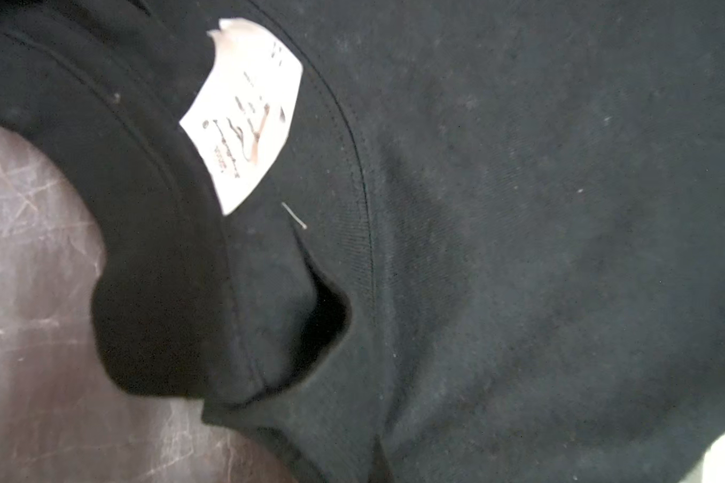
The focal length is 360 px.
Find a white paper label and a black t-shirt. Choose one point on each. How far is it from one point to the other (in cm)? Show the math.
White paper label: at (234, 123), depth ≈ 10.0 cm
Black t-shirt: at (566, 172), depth ≈ 11.0 cm
Difference in the image plane ≈ 9.9 cm
Depth difference = 11.0 − 10.0 = 1.0 cm
Distance = √(difference in the image plane² + depth difference²) = √(9.9² + 1.0²) = 10.0 cm
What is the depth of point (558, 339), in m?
0.104
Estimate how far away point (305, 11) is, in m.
0.109
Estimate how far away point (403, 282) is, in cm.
10.0
